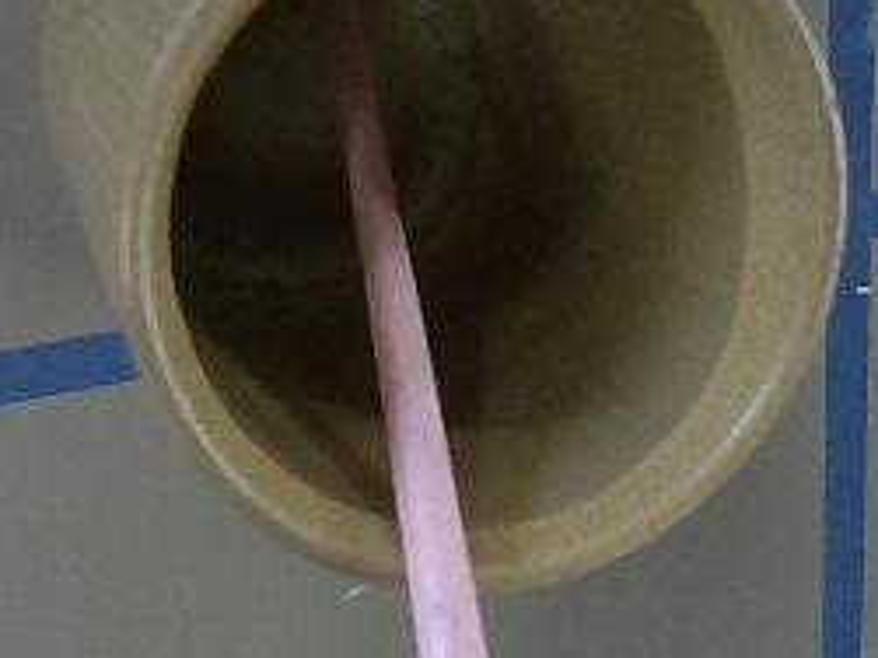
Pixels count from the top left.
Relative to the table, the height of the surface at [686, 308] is 107 millimeters.
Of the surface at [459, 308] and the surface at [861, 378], the surface at [861, 378] is lower.
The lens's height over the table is 285 millimeters.
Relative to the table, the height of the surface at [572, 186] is 67 millimeters.
